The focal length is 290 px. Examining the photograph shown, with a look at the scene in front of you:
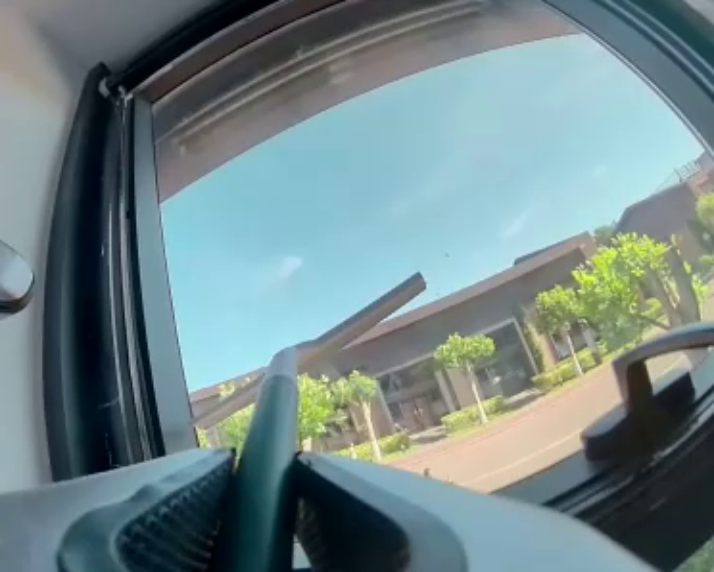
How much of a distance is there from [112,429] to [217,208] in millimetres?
343

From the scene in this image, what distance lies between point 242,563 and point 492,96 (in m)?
0.571

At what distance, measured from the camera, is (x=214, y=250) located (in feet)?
1.240

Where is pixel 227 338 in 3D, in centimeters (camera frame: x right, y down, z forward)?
(-15.6, 6.4, 32.7)

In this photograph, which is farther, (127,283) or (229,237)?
(229,237)

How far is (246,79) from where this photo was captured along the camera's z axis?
47.4 cm

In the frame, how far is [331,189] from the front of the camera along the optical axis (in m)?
0.404

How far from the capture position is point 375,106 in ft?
1.434

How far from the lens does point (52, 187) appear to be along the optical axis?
23.2 cm

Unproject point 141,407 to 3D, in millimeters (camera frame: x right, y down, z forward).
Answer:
(-176, 102, 185)

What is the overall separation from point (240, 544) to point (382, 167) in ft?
1.390

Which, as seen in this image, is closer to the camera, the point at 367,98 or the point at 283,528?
the point at 283,528

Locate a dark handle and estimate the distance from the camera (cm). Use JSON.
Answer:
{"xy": [260, 500], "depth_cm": 7.5}

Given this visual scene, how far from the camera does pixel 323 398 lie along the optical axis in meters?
0.296

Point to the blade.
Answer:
(357,327)

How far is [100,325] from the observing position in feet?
0.648

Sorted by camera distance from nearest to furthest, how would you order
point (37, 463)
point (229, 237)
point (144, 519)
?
1. point (144, 519)
2. point (37, 463)
3. point (229, 237)

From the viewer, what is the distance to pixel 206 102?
46.6 cm

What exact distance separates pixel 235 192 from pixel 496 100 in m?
0.423
